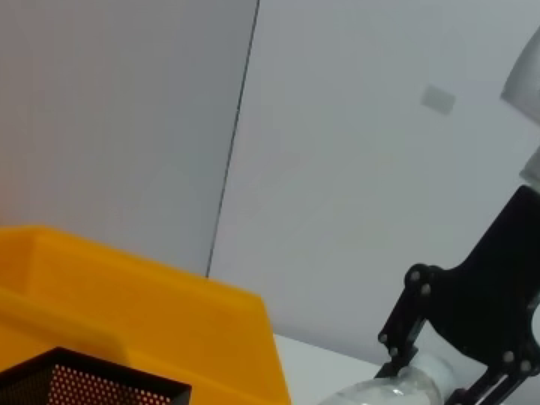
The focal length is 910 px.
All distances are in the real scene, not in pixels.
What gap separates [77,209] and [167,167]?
0.441 feet

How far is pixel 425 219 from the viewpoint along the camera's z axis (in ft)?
2.935

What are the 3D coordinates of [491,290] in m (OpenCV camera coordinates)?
(0.127, 0.051, 0.519)

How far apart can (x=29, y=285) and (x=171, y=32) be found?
265mm

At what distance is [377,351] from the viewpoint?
920mm

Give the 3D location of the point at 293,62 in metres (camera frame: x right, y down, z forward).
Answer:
(0.024, -0.141, 0.925)

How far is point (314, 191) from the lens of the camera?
0.930 meters

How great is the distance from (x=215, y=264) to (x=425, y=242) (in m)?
0.226

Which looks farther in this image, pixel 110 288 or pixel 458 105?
pixel 458 105

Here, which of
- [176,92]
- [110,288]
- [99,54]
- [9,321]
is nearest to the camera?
[9,321]

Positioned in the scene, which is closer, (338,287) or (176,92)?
(176,92)

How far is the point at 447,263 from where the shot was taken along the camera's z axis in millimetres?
891

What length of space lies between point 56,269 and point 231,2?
0.360 m

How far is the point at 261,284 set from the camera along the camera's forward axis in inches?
37.67

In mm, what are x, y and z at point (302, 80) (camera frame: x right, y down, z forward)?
(33, -123, 923)

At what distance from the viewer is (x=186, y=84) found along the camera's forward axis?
32.86 inches

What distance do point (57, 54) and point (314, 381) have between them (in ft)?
1.163

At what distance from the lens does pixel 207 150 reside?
0.907 m

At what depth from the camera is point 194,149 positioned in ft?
2.882

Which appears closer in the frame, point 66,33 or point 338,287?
point 66,33

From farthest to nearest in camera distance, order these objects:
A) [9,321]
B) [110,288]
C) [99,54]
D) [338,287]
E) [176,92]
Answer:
[338,287]
[176,92]
[99,54]
[110,288]
[9,321]

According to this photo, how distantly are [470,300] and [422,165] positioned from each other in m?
0.380

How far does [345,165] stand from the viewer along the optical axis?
3.006 ft
